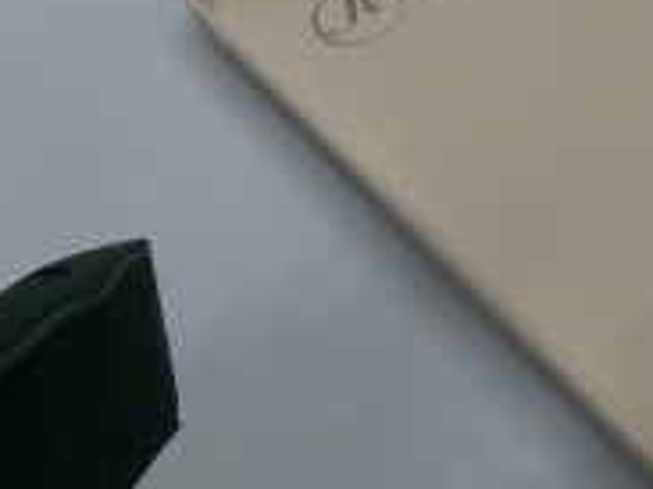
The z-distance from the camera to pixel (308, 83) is two hundred forty millimetres.
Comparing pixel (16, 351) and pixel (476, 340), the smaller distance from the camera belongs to pixel (16, 351).
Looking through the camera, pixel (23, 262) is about two hundred sixteen millimetres away.
